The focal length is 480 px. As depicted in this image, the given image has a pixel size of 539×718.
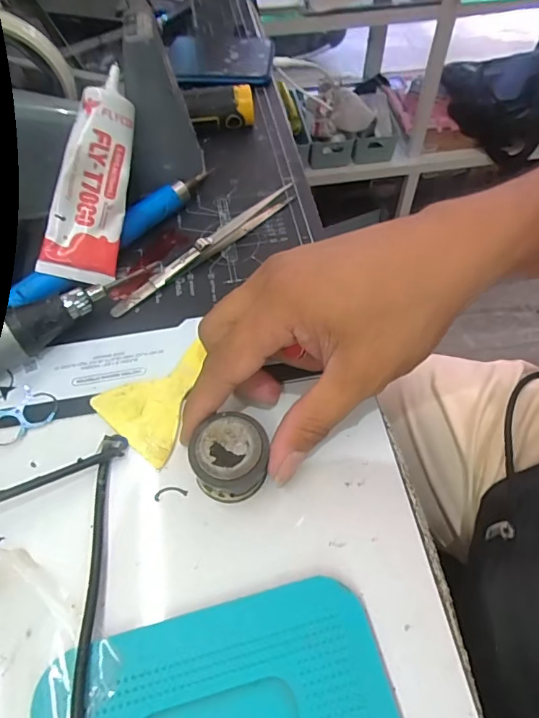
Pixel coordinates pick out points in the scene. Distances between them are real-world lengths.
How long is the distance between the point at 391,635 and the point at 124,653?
112mm

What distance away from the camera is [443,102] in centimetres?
116.9

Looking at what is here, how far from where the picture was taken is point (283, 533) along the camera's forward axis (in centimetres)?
22.9

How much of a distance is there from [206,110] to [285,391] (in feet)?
0.807

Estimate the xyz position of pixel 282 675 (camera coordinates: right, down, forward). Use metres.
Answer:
(0.005, 0.128, 0.193)

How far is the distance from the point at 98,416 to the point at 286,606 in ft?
0.449

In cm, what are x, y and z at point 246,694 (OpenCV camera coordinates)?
(-0.9, 13.4, 19.1)

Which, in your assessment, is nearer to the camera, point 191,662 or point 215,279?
point 191,662

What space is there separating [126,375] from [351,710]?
193mm

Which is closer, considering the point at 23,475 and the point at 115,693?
the point at 115,693

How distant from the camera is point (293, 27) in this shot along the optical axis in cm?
87.7

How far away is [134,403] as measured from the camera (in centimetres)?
26.5

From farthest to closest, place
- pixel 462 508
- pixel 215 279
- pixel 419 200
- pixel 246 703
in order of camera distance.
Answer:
pixel 419 200, pixel 462 508, pixel 215 279, pixel 246 703

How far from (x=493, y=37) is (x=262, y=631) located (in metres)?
2.508

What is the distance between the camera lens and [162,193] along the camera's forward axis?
331mm

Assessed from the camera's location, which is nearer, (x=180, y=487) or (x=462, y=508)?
(x=180, y=487)

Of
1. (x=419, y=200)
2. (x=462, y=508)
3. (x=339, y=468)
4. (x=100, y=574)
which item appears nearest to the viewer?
(x=100, y=574)

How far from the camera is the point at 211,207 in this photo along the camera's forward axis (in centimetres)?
35.1

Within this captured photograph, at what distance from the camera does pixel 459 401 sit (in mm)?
438

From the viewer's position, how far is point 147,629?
206mm

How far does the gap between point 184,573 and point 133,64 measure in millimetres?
285

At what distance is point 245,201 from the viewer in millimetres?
353

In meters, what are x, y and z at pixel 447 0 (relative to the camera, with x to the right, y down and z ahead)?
(0.323, -0.651, 0.871)
